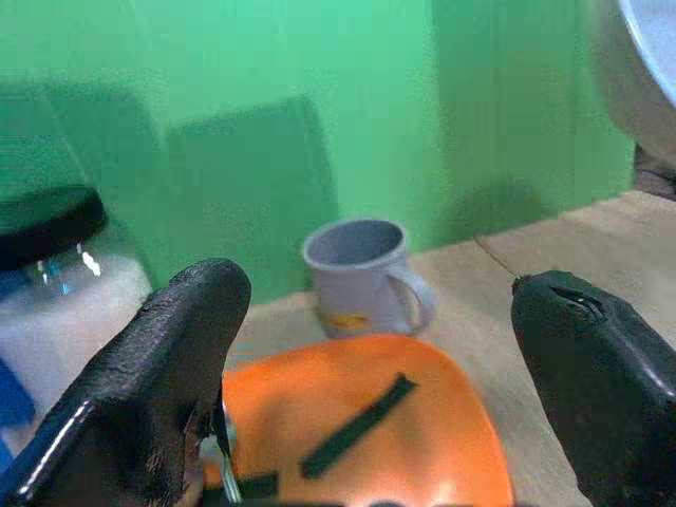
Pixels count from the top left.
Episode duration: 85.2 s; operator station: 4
Distance from the point at (302, 425) to the black strip near (356, 426)? Use millimetres. Leave out the unit.
36
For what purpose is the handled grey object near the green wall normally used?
Drinking beverages
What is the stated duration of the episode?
85.2 s
What's the depth to the black strip near (356, 426)? Use millimetres. Leave out the unit.
274
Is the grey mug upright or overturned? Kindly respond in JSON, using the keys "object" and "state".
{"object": "grey mug", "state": "upright"}
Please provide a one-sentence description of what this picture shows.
Two black gripper fingers extend over an orange object bearing dark strips, with a grey mug behind it, a dark-lidded container to the left and a green wall in the background.
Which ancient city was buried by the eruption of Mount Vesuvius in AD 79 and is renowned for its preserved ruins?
Pompeii
